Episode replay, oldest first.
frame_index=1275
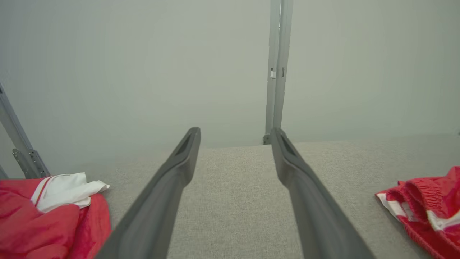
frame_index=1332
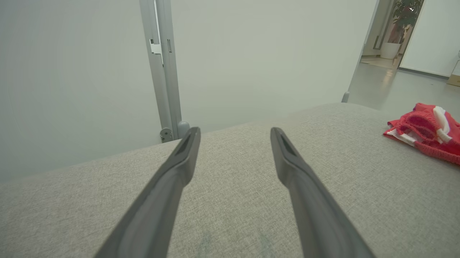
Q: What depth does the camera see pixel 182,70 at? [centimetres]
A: 53.4 centimetres.
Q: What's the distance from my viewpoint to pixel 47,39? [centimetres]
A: 35.4 centimetres.
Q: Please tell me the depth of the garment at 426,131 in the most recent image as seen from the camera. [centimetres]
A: 26.6 centimetres.
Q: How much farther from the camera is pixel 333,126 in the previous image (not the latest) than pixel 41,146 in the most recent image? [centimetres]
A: 31.8 centimetres.
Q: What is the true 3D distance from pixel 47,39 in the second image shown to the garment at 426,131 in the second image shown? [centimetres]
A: 73.7 centimetres.
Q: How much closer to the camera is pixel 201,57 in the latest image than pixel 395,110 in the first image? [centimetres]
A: 18.2 centimetres.
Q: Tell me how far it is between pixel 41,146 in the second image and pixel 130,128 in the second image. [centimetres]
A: 21.1 centimetres.
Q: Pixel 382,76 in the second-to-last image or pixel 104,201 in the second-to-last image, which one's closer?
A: Pixel 104,201 in the second-to-last image.
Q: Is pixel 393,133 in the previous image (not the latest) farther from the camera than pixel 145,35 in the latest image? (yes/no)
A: Yes.
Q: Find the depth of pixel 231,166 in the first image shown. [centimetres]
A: 33.9 centimetres.
